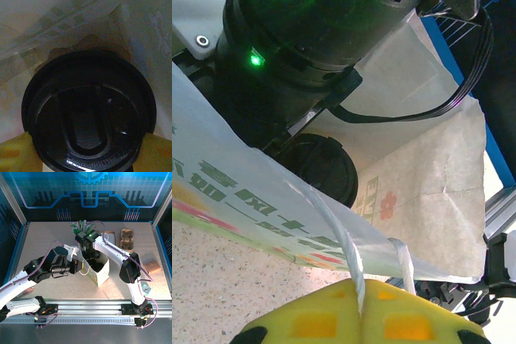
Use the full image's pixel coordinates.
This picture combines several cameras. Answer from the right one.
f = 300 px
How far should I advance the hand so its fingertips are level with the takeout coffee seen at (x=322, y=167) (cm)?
16.8 cm

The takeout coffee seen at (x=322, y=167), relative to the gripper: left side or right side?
Left

